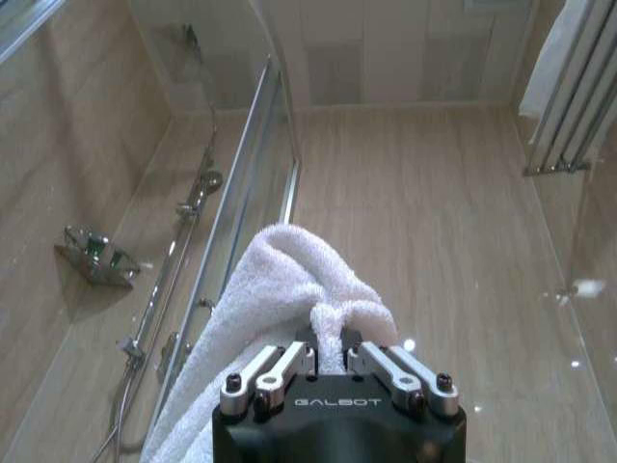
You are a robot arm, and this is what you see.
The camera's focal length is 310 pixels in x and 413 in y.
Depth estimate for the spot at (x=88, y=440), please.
1.06 meters.
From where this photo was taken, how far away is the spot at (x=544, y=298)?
1.13 meters.
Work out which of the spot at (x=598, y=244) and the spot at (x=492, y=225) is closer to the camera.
The spot at (x=598, y=244).
